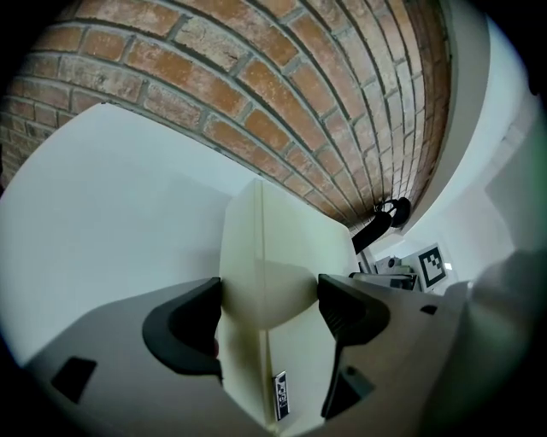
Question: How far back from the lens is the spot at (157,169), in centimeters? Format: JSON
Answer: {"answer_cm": 14.2}

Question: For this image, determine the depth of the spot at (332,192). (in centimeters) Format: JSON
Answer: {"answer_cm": 45.9}

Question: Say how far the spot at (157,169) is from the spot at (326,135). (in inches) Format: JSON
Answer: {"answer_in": 13.3}

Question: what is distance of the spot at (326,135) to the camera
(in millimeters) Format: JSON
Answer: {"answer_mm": 262}

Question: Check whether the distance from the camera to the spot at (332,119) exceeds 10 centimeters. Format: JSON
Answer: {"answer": true}

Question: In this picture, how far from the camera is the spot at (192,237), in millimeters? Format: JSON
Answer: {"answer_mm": 148}

